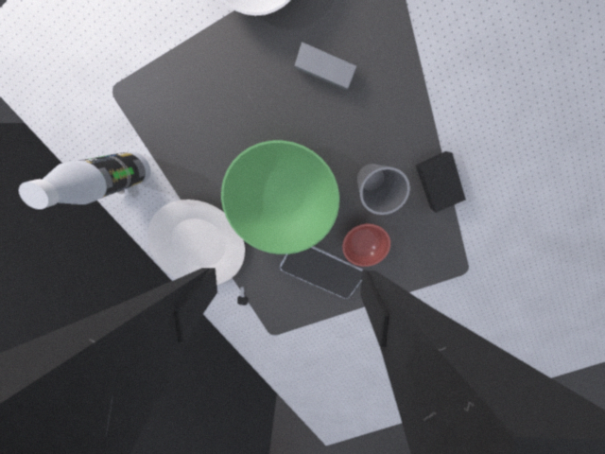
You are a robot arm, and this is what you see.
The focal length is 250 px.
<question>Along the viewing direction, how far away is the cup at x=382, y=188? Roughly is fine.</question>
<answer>42 cm</answer>
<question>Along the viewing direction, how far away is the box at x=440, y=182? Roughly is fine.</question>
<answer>40 cm</answer>
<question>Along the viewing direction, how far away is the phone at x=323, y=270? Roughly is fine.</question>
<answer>49 cm</answer>
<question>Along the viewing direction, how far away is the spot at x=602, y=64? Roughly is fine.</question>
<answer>35 cm</answer>
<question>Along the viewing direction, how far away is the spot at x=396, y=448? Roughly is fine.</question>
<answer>209 cm</answer>
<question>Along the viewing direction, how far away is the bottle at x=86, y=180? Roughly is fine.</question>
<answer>31 cm</answer>
